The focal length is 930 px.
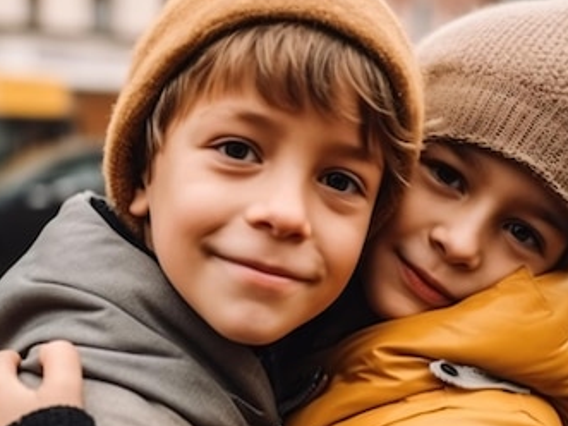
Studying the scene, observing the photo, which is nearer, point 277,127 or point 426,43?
point 277,127

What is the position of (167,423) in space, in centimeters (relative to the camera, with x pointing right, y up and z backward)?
(-13, -24, -107)

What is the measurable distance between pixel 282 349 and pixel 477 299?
324 millimetres

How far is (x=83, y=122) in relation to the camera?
21399mm

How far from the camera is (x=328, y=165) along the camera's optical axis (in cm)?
121

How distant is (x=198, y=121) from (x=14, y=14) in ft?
84.4

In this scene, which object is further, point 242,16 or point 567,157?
point 567,157

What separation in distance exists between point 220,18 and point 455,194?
0.52 metres

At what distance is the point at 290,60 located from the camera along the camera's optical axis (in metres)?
1.17

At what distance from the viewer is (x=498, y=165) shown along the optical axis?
1503mm

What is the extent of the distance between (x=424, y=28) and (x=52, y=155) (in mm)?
28779

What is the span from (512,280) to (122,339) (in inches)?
25.3

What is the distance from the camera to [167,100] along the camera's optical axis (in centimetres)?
126

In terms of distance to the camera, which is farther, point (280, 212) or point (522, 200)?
point (522, 200)

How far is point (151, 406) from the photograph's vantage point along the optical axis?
1081 mm

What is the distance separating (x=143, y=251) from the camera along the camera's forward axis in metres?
1.26

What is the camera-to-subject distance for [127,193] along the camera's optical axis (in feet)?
4.33

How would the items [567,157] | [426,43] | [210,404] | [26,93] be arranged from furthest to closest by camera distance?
[26,93] > [426,43] > [567,157] > [210,404]

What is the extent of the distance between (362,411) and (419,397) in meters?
0.08

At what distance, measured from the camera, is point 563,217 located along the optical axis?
1.55 meters

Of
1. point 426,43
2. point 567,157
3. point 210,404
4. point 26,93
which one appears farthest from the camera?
point 26,93

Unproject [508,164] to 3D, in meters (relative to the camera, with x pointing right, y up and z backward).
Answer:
(0.36, 0.08, -1.50)

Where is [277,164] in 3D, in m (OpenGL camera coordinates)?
(-0.01, 0.06, -1.17)
